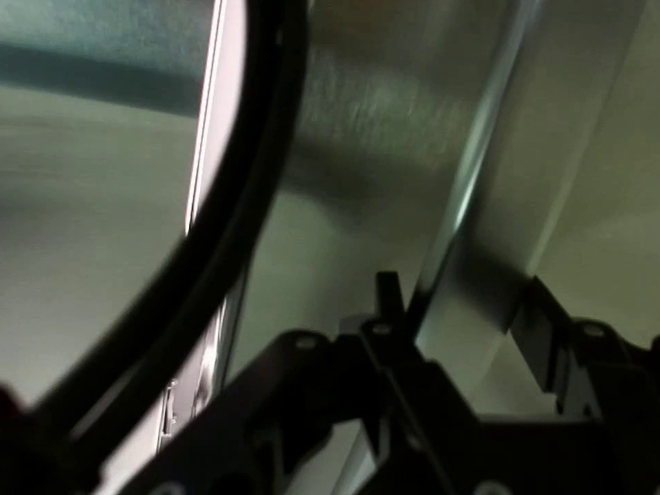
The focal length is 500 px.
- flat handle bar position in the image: (503, 186)
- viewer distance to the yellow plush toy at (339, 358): yellow plush toy not found
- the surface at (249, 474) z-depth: 3.3 inches
